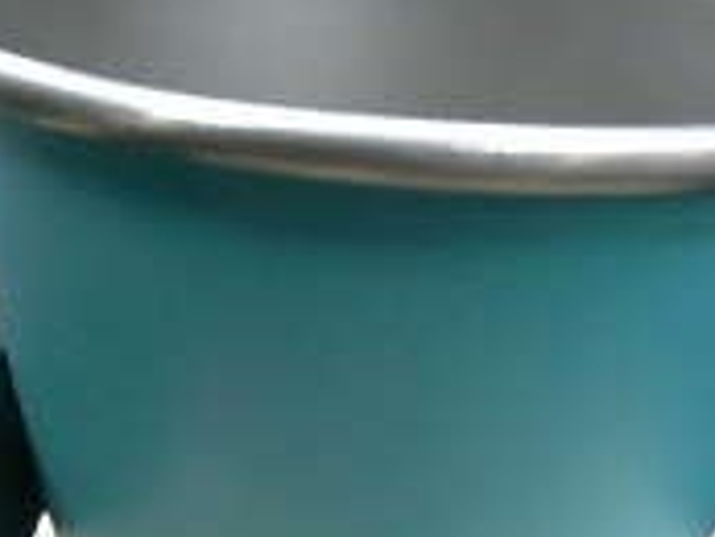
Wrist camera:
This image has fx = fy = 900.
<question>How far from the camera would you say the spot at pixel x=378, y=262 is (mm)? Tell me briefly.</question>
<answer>Estimated at 49 mm.</answer>
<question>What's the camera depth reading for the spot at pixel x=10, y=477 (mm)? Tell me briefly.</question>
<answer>The spot at pixel x=10, y=477 sits about 86 mm away.</answer>
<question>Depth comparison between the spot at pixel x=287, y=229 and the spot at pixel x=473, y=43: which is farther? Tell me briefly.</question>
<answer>The spot at pixel x=473, y=43, by depth.</answer>
